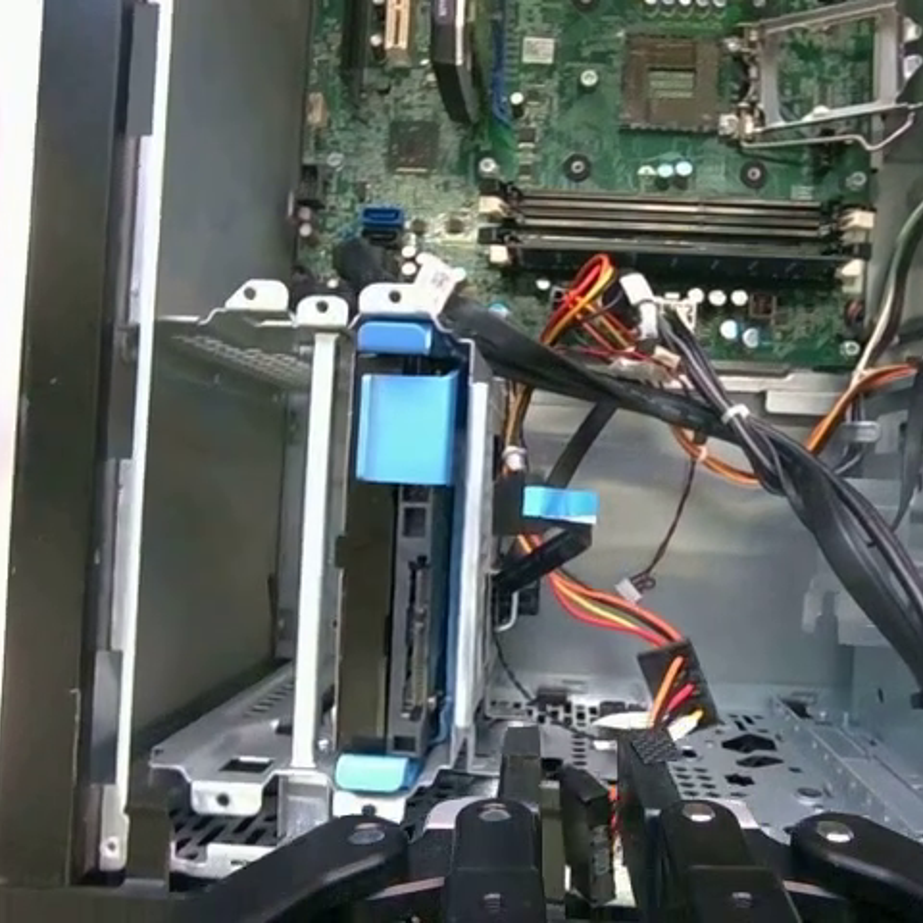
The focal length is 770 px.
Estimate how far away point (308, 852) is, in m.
0.102
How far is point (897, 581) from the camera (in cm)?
22.0
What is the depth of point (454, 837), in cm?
10.7
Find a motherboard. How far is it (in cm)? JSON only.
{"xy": [514, 139], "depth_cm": 32.7}
